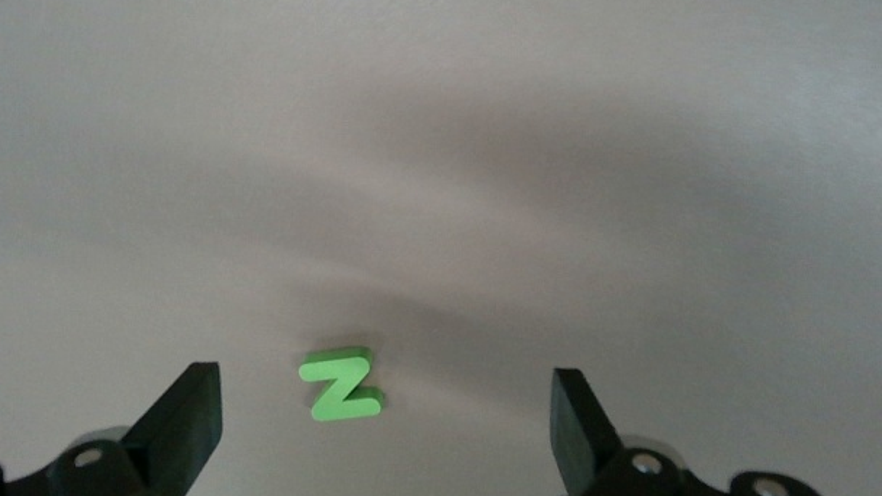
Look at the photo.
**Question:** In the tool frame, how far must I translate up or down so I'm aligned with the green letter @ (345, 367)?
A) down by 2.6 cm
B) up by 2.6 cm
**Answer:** A

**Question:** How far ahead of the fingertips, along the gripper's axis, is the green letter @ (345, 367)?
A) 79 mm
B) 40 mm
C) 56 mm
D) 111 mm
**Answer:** A

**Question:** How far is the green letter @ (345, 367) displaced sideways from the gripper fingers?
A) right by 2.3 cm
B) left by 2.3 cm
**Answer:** B

